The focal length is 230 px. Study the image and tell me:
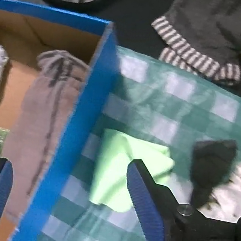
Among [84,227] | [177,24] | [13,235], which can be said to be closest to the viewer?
[13,235]

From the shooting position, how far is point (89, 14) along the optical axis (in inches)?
23.44

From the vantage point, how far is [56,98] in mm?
255

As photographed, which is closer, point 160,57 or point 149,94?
point 149,94

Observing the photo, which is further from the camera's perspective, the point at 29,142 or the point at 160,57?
the point at 160,57

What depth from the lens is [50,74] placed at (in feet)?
0.846

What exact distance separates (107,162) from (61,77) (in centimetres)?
11.5

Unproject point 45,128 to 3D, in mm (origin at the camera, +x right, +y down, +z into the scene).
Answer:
(-82, 9, 247)

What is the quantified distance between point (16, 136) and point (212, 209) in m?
0.247

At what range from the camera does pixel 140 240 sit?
26.8cm

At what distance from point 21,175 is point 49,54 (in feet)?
0.483

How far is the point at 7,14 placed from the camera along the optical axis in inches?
10.20

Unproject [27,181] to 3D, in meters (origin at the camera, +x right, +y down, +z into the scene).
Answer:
(-0.095, 0.066, 0.224)

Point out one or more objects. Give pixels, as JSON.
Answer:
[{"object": "lime cloth", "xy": [121, 168]}]

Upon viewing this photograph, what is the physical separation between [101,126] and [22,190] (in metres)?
0.129

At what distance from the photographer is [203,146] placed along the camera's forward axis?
25.7 centimetres

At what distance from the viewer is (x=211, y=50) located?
0.526m

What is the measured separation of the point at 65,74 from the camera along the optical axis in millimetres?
260
